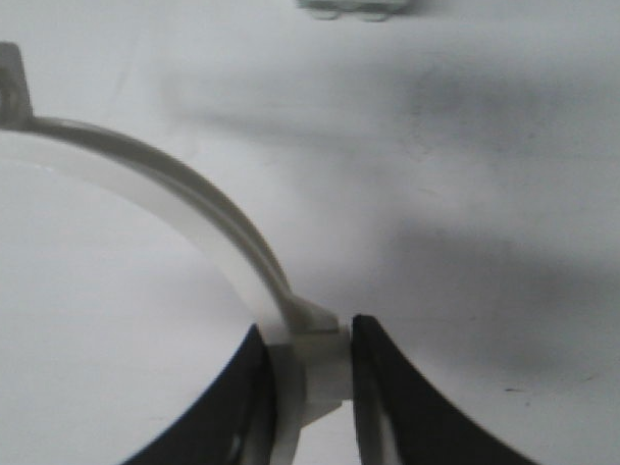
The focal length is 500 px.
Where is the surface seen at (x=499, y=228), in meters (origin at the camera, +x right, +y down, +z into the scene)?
(0.076, -0.001, 0.202)

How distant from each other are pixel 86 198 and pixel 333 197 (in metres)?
0.097

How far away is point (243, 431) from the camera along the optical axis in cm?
7.3

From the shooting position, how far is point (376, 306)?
0.209 m

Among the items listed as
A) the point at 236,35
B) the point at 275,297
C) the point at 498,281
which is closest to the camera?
the point at 275,297

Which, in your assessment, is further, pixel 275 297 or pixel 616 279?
pixel 616 279

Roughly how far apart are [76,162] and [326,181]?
0.114m

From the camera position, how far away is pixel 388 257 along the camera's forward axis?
0.204 m

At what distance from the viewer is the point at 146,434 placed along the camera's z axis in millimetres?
221

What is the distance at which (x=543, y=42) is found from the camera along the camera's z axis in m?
0.186

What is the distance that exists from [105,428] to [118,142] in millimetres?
162

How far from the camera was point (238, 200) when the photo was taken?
198 mm

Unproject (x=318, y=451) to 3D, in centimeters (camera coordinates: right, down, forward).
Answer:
(0.2, 4.4, 10.3)

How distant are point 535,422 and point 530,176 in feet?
0.352

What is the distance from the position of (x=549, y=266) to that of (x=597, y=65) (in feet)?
0.258

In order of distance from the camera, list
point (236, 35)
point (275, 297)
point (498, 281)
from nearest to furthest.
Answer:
1. point (275, 297)
2. point (236, 35)
3. point (498, 281)

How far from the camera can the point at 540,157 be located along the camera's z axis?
196 millimetres

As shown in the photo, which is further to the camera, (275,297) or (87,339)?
(87,339)

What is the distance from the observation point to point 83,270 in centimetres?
20.3

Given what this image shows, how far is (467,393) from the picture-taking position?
0.218 meters

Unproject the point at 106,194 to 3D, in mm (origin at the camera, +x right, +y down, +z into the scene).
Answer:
(-79, -15, 196)

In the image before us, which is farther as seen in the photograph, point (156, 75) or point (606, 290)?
point (606, 290)

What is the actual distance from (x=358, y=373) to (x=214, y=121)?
13.0 cm
